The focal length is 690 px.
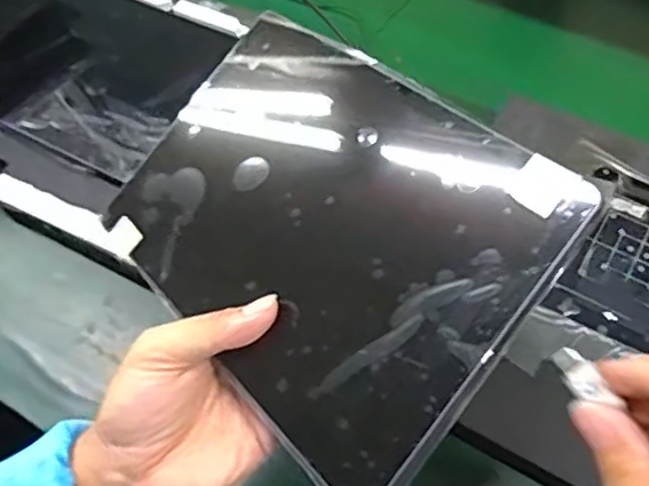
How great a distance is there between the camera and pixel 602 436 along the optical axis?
251mm

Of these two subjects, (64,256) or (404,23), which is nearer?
(64,256)

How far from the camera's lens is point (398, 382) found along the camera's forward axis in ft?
0.971

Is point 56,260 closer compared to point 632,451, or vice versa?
point 632,451

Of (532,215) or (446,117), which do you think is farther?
(446,117)

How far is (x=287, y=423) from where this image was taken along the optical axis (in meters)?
0.316

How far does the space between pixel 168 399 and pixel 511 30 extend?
0.465 meters

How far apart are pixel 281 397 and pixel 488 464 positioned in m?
0.172

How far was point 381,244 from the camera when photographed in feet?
1.066

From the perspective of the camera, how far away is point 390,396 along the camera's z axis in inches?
11.63

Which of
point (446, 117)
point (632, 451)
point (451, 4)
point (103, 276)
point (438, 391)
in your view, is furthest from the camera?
point (451, 4)

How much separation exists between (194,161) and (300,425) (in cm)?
17.9

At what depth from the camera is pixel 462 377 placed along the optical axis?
11.10 inches

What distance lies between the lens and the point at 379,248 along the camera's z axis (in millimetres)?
325

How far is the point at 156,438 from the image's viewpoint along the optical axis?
0.340m

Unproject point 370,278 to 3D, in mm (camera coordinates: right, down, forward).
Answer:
(22, 16, 322)

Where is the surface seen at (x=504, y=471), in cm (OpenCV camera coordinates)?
(11.3, 14.2, 43.1)

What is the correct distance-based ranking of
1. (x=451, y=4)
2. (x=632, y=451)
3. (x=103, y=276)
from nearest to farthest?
(x=632, y=451), (x=103, y=276), (x=451, y=4)

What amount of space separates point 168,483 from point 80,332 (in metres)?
0.210

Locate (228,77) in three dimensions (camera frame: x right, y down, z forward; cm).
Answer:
(-5.8, -10.1, 42.5)

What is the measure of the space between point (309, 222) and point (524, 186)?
0.112m

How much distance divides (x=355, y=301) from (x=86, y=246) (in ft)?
0.948

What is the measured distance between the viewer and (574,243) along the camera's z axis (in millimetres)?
279
